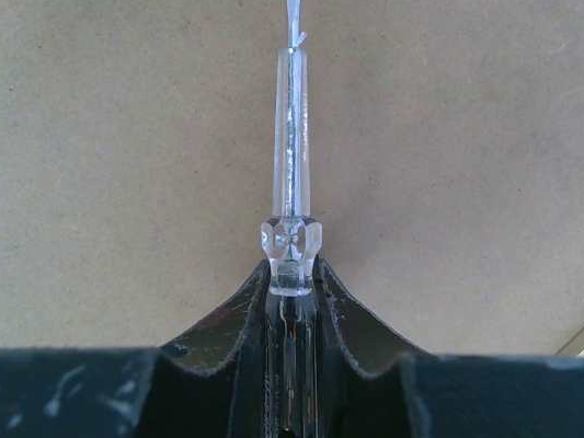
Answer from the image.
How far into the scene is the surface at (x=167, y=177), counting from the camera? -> 141 mm, roughly.
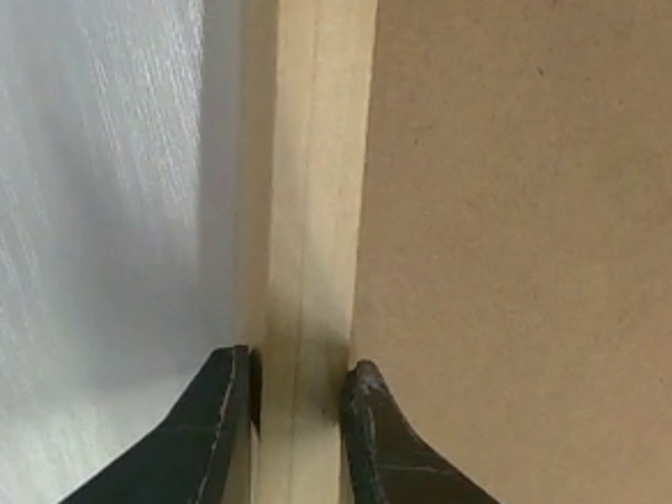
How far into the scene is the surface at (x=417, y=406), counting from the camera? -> 169 mm, roughly.
